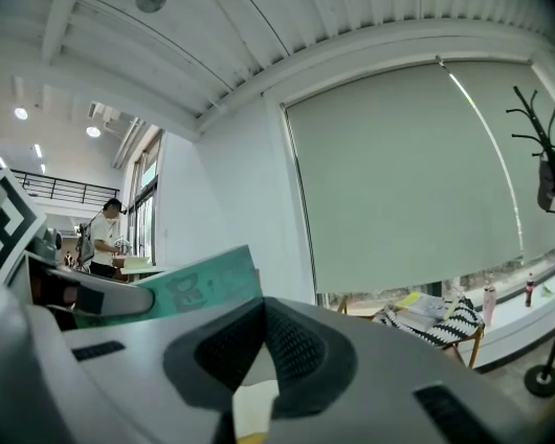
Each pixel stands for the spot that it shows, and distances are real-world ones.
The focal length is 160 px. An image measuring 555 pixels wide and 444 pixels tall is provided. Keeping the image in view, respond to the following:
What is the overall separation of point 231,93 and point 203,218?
1.449 m

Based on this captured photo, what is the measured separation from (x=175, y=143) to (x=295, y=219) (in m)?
2.451

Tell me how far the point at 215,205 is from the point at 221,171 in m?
0.365

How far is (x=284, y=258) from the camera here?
3.694ft

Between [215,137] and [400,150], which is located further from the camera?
[215,137]

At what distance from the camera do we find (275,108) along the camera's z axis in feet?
4.170

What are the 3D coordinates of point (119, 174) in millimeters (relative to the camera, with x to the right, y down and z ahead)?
(-6682, -2047, 4712)

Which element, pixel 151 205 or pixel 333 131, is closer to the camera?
pixel 333 131

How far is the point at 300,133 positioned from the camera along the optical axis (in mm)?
1337

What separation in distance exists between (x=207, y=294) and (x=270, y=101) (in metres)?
1.690

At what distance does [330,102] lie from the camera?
1205 mm

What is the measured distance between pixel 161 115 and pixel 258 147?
1.199 m

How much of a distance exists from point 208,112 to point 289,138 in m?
1.142

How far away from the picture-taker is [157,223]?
85.28 inches

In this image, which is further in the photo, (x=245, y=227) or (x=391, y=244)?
(x=245, y=227)

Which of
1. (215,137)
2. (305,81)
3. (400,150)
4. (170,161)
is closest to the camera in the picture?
(400,150)

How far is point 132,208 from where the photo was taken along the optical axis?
13.347 feet

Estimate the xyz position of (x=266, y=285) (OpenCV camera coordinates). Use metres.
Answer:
(-0.079, 0.489, 1.168)

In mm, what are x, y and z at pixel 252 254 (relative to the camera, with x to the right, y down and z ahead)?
(-196, 268, 1249)

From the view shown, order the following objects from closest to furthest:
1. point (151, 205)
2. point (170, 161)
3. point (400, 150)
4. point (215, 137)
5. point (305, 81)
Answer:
point (400, 150) → point (305, 81) → point (215, 137) → point (170, 161) → point (151, 205)

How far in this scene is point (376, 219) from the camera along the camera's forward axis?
3.360 ft

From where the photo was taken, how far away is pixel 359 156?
109.4 centimetres

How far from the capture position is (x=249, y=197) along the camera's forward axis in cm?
131.4
